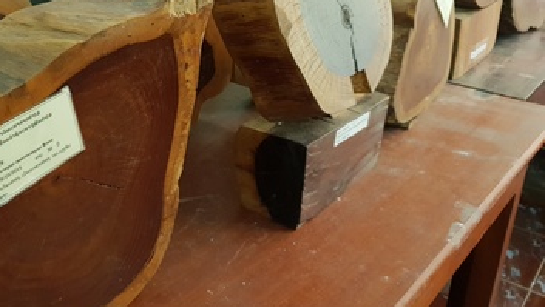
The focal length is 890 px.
Question: what's the real distance the rectangular wood block at column 306, row 159 to the white label card at column 3, row 162
Measure in millimetres.
Answer: 389

